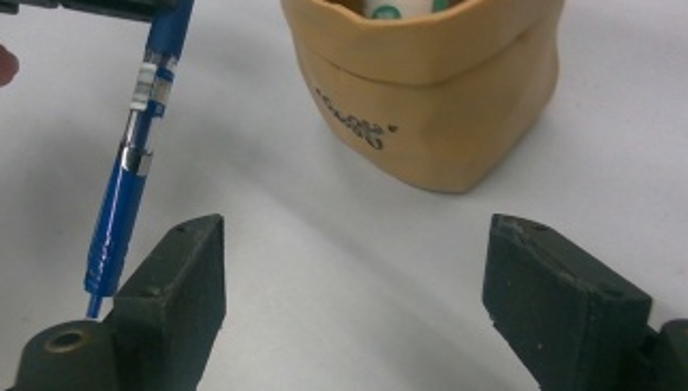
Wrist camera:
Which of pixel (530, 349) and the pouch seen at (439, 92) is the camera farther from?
The pouch seen at (439, 92)
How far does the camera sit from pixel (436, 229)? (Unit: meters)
~0.158 meters
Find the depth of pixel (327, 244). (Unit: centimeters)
~16.7 centimeters
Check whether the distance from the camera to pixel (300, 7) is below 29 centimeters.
Yes
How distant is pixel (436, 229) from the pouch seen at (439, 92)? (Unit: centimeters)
~5.6 centimeters
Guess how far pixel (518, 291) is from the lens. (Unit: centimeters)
~8.9 centimeters
